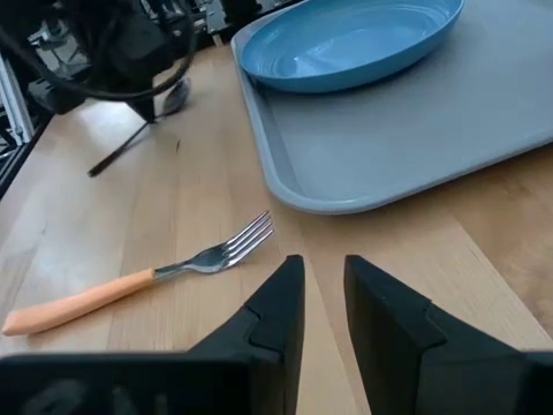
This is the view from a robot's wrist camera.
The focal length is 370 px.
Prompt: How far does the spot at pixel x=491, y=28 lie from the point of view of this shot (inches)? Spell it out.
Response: Fifteen inches.

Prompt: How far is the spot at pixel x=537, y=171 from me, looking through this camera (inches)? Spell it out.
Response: Nine inches.

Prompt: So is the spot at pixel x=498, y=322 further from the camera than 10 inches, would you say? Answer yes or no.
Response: No.

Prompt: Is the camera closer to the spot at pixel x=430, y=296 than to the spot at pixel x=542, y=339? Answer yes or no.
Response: No.

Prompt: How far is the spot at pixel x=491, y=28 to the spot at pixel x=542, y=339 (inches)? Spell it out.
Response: Thirteen inches.

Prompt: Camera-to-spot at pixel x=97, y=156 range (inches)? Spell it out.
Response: Eighteen inches.

